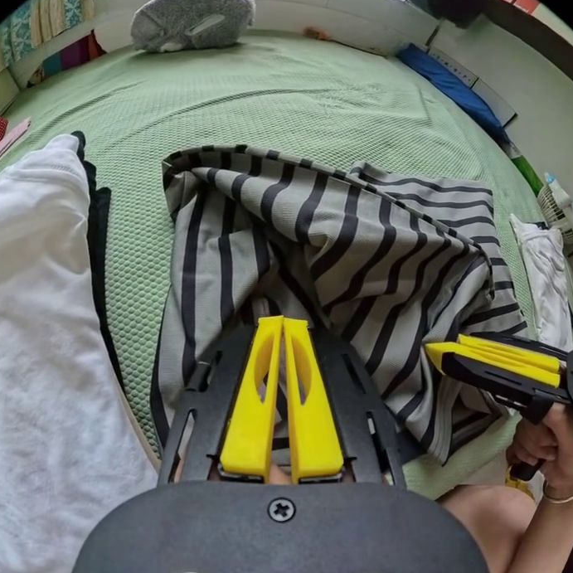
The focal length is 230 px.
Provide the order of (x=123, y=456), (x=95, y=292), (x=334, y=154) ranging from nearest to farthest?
(x=123, y=456) < (x=95, y=292) < (x=334, y=154)

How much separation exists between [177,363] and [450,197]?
509 mm

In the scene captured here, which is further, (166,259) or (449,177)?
(449,177)

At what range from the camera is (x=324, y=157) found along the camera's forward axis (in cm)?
35.9

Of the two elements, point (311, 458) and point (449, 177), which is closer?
point (311, 458)

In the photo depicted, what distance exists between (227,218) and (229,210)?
11mm

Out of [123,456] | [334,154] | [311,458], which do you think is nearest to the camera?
[311,458]

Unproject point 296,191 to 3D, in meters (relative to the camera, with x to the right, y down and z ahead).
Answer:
(0.011, -0.108, 0.257)

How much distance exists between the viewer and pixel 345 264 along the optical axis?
9.10 inches

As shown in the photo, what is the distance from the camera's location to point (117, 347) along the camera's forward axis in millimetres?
209

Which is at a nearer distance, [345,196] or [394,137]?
[345,196]

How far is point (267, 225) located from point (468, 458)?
1.471ft

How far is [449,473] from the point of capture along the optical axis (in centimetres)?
21.7

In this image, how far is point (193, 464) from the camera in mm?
51

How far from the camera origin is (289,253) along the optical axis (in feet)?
0.849

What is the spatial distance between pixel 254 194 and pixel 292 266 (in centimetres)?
8.9

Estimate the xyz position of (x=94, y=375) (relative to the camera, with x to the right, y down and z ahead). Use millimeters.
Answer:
(-136, 55, 121)

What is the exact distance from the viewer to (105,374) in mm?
128

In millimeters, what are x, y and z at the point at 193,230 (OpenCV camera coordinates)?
(-106, -67, 257)

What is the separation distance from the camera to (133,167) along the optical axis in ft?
0.975

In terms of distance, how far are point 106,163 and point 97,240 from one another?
0.176m

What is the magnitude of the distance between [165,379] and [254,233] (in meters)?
0.179

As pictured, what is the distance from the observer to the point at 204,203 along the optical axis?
10.78 inches
